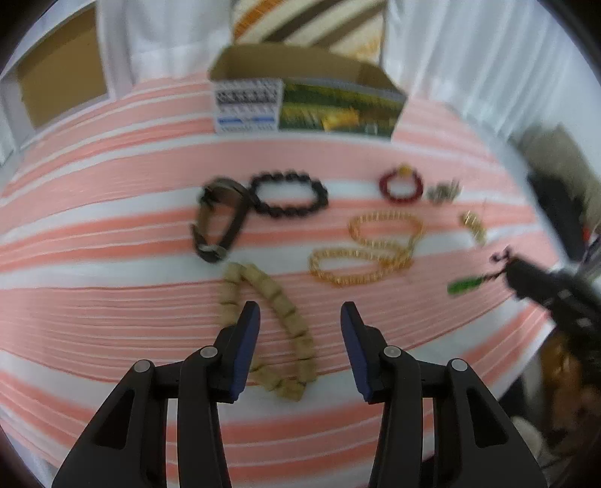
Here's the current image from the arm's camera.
In terms of distance to the camera, between the surface at (142, 121) and the surface at (165, 316) the larger belongs to the surface at (142, 121).
The surface at (260, 103) lies at a distance from the surface at (386, 243) of about 22.1cm.
Along the camera's viewing axis, the surface at (260, 103) is 24.4cm out.
Going straight from the surface at (142, 121) to the surface at (263, 165) covers 25.4cm.
